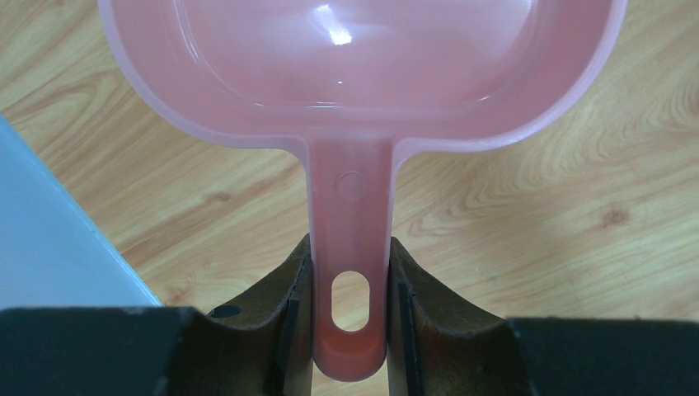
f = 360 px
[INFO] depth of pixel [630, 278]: 24.5 centimeters
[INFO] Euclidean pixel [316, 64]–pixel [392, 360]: 9.7 centimeters
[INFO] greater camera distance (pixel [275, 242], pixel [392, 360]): Pixel [275, 242]
